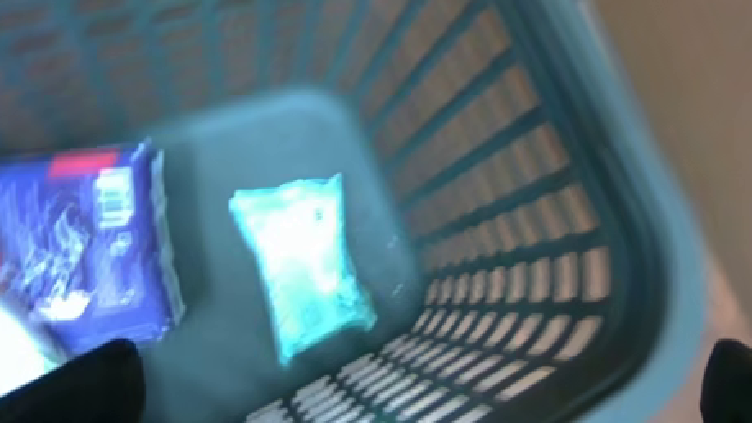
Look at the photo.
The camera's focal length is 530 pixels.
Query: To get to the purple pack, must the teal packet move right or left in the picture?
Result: Left.
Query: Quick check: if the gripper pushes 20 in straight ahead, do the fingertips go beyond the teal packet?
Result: Yep.
